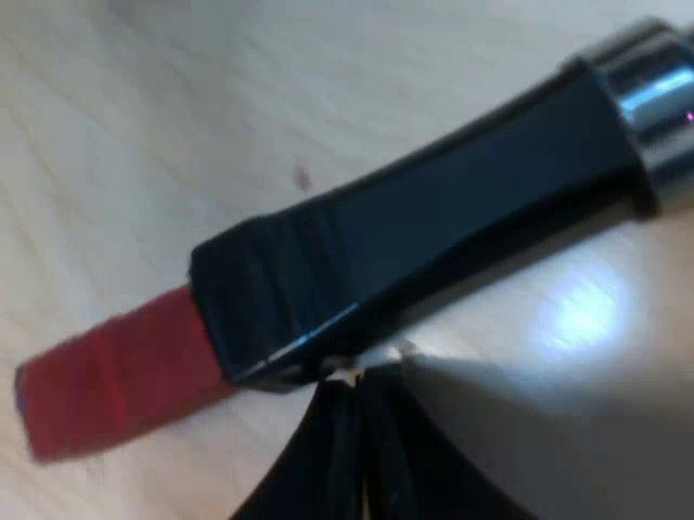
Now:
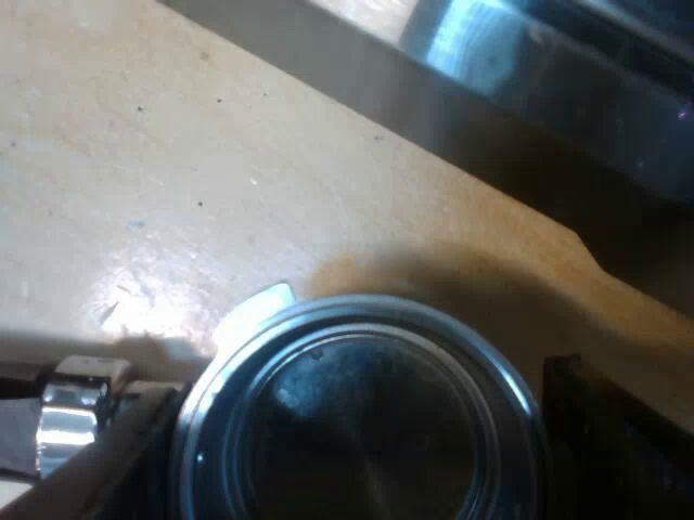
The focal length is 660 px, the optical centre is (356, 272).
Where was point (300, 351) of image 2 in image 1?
out of view
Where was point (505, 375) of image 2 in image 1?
out of view
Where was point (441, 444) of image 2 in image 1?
out of view
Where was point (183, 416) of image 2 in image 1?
out of view
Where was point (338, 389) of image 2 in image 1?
out of view
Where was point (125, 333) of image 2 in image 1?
out of view
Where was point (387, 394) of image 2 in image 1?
out of view
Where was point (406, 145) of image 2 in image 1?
out of view
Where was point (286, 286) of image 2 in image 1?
out of view
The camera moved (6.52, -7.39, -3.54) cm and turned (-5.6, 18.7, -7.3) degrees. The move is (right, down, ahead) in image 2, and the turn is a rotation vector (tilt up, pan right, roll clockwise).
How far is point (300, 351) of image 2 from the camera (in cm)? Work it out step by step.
In image 1: out of view, so can't triangulate
Estimated depth ≈ 12.2 cm
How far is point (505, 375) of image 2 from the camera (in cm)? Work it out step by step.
In image 1: out of view, so can't triangulate
Estimated depth ≈ 11.5 cm
